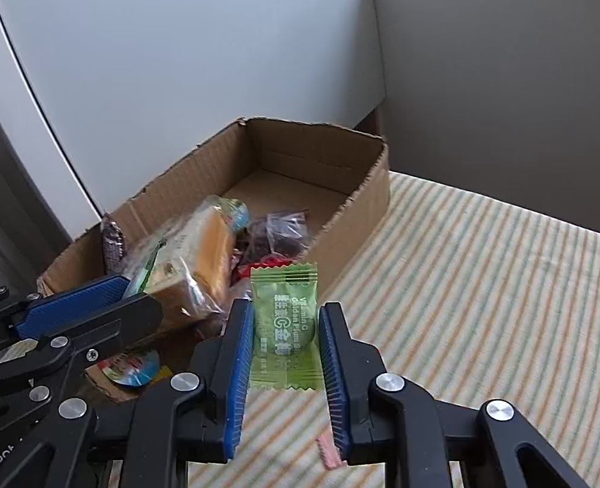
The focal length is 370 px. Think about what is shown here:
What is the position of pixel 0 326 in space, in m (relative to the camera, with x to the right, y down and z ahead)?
(-0.130, 0.039, 0.119)

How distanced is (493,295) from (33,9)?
424 millimetres

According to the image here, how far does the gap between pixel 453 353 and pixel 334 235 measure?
10.6 cm

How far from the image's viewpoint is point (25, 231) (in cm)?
37.4

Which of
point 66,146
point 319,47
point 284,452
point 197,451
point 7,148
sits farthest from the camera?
point 319,47

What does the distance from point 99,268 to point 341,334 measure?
0.248 m

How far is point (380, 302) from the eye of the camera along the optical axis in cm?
24.5

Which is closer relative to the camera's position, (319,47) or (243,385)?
(243,385)

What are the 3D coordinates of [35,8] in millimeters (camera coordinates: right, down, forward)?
(-221, -194, 201)

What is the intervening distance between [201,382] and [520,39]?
2.224 feet

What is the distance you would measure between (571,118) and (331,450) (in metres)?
0.660

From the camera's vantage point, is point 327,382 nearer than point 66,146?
Yes

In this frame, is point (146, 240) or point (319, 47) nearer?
point (146, 240)

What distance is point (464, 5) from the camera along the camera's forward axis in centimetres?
49.7

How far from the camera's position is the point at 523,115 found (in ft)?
1.854

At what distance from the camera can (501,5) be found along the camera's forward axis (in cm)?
45.6

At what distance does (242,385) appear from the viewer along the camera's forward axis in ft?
0.288

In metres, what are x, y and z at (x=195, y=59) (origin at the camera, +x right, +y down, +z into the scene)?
(-0.115, -0.203, 0.361)

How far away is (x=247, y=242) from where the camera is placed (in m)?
0.274

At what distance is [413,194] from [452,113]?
1.512ft

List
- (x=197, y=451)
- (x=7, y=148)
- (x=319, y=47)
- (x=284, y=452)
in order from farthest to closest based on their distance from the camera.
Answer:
(x=319, y=47)
(x=7, y=148)
(x=284, y=452)
(x=197, y=451)

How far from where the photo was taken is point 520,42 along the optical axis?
47.8 cm

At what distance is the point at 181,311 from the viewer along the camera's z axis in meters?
0.197
